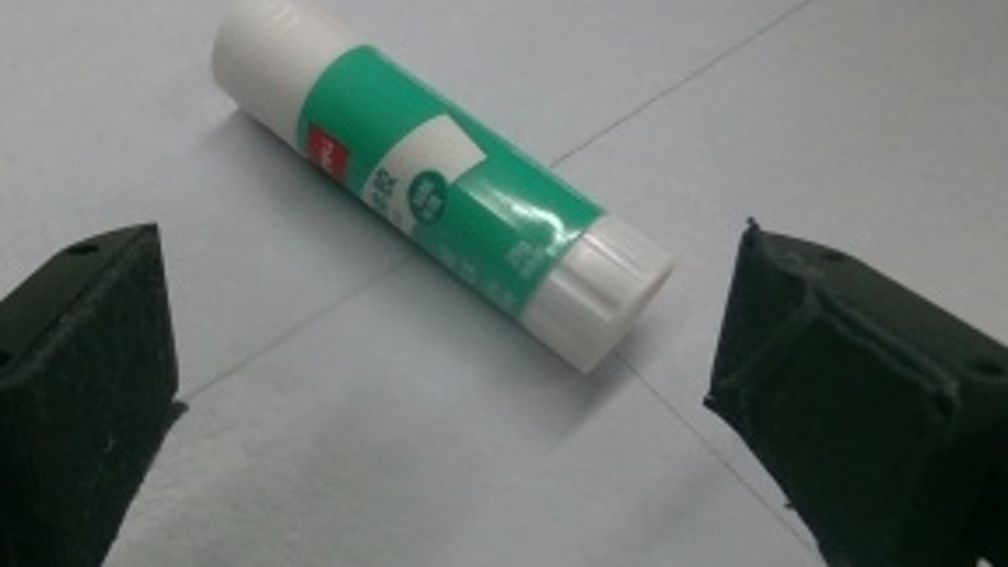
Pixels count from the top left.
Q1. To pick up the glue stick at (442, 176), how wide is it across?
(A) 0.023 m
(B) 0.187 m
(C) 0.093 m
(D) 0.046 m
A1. (A) 0.023 m

